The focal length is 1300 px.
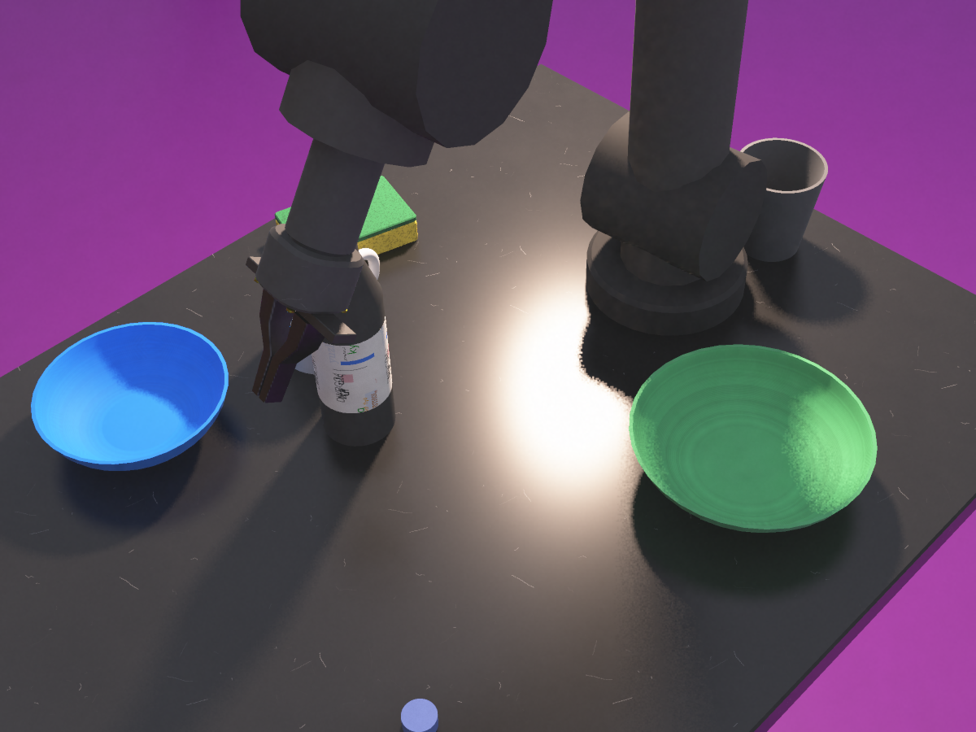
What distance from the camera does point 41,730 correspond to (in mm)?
879

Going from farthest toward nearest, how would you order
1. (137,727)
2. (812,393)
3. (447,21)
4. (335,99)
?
(812,393)
(137,727)
(335,99)
(447,21)

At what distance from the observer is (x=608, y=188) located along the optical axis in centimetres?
107.9

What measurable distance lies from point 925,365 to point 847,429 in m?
0.132

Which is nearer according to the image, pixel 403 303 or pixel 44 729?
pixel 44 729

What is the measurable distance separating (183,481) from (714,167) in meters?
0.493

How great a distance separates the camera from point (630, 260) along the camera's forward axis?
3.709ft

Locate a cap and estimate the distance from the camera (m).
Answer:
(420, 716), 0.868 m

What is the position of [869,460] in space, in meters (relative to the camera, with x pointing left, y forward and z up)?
(-0.287, 0.978, -0.071)

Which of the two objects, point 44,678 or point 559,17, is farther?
point 559,17

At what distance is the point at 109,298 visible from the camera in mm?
2496

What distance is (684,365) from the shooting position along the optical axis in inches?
41.56

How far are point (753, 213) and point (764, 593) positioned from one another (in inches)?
13.41

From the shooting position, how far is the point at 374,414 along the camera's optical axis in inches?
40.58

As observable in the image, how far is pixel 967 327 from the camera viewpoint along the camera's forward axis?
1.133m

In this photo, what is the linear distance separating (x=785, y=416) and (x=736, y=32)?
0.307 meters

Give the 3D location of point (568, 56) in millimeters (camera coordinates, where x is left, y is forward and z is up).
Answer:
(-188, 3051, 728)

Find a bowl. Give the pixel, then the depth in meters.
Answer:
(130,396), 1.089 meters

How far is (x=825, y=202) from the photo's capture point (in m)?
2.657
